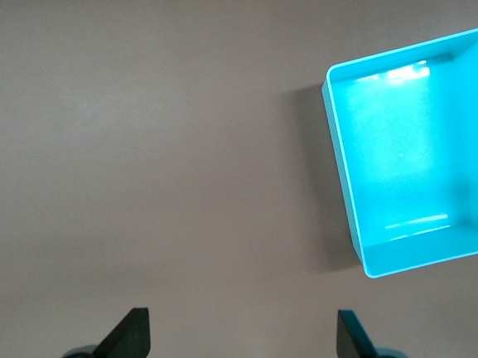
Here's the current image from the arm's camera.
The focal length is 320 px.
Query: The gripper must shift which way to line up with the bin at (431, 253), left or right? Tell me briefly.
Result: The bin at (431, 253)? right.
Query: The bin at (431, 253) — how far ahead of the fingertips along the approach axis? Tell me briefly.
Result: Around 334 millimeters forward.
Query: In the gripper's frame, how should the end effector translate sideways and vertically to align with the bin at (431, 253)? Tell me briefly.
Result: You'd move 274 millimeters right and 65 millimeters down.
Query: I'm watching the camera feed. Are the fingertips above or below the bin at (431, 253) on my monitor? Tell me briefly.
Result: The fingertips appear below the bin at (431, 253) in the picture.
